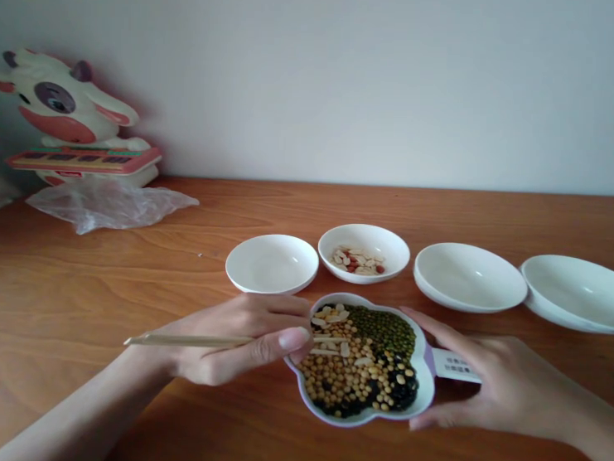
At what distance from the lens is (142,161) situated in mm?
488

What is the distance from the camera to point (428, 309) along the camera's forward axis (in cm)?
34.0

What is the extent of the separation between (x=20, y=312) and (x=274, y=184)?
46.8 cm

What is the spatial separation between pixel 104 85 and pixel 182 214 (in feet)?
1.060

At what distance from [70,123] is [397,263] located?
2.146 ft

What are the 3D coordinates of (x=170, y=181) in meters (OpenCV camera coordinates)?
(-0.309, -0.146, 0.562)

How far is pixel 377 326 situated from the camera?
0.952 feet

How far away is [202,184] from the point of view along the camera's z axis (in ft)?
1.802

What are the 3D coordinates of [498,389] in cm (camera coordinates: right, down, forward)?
(15.1, 16.7, 21.7)

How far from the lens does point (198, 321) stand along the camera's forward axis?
0.666 ft

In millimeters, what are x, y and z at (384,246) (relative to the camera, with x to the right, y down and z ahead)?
(108, 31, 371)

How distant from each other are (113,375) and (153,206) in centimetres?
34.8

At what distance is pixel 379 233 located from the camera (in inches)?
14.41

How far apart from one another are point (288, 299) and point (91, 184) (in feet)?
1.709

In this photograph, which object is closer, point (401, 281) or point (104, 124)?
point (401, 281)

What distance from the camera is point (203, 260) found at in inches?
15.52

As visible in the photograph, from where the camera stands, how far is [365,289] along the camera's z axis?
37.9 centimetres

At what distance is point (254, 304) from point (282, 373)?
0.131 metres

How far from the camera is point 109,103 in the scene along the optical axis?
429 millimetres
